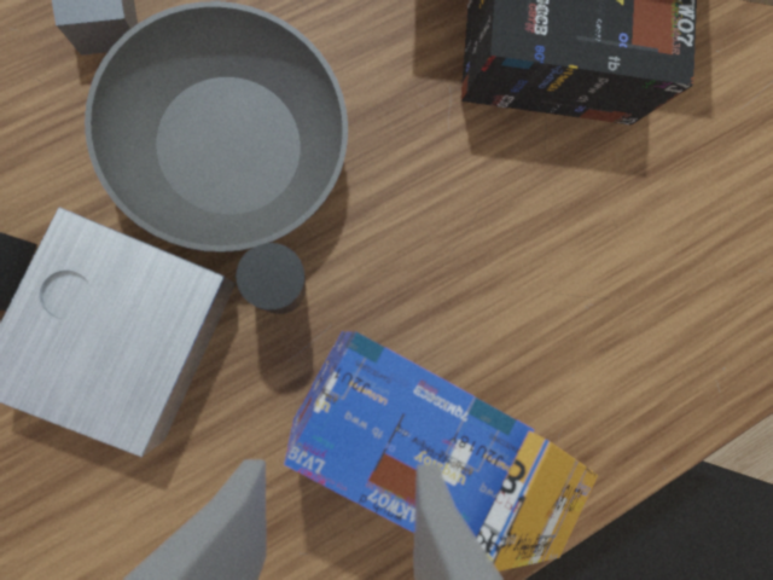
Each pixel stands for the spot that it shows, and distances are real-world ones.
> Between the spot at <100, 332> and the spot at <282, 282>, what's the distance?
Approximately 82 mm
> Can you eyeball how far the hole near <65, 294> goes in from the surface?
Approximately 3 mm
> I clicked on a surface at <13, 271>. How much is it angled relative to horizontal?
Approximately 90 degrees
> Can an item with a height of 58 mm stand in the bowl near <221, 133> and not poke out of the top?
No
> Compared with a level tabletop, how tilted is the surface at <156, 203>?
Approximately 48 degrees
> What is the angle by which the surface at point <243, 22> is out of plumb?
Approximately 21 degrees
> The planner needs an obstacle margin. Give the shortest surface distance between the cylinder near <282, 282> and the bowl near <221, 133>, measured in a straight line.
Approximately 4 mm
